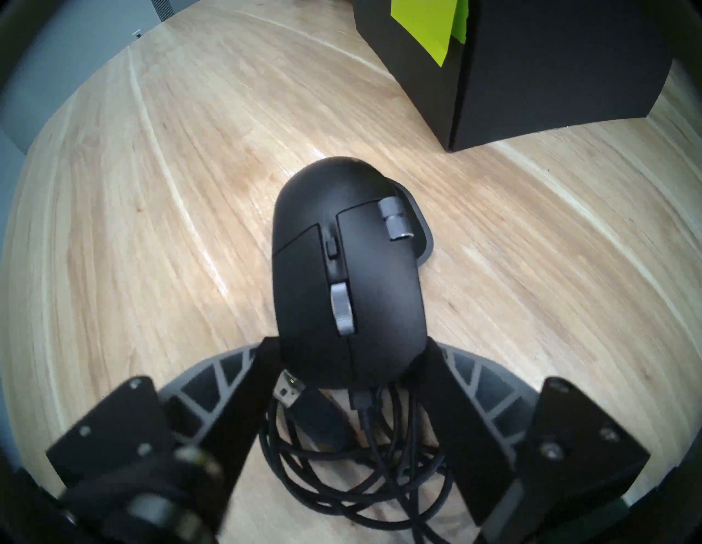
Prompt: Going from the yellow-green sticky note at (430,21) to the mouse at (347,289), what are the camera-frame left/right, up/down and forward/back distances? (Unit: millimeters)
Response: Left by 41 mm, then down by 130 mm, then back by 18 mm.

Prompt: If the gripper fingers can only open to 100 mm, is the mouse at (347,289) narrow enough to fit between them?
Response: Yes.

